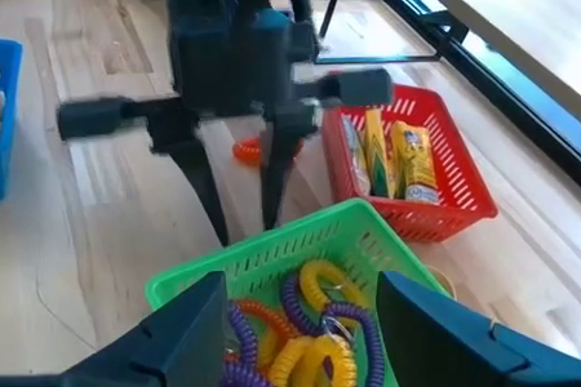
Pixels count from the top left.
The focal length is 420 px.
To keep away from the green basket located at (344, 234), should the gripper head left or head right? Left.
The spot occupied by the green basket located at (344, 234) is where the red basket located at (424, 222) needs to end up; what move in the camera's left/right, up/down and forward/back directions gets it there? Use cm. Left by 6.5 cm, down by 0.7 cm, back by 3.0 cm.
